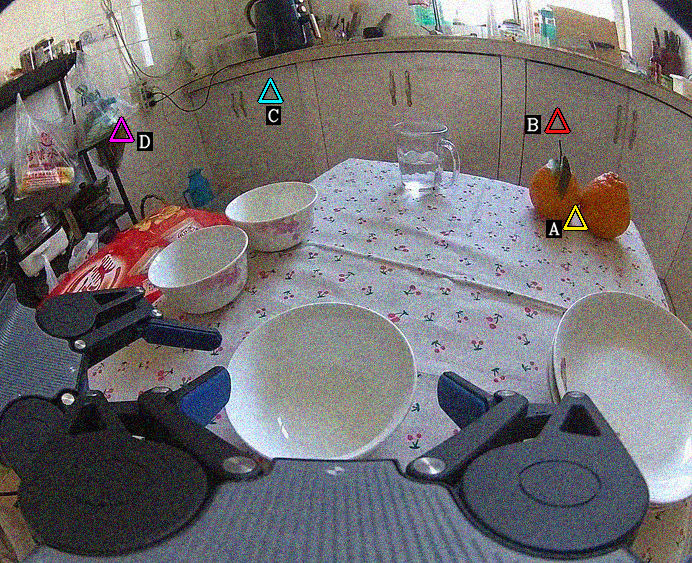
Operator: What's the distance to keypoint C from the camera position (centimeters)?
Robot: Approx. 123.9 centimetres
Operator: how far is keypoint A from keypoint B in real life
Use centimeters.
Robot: Approx. 71.7 centimetres
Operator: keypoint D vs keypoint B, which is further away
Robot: Keypoint D
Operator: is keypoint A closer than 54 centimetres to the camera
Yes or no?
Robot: Yes
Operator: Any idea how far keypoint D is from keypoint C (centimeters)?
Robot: Approx. 69.0 centimetres
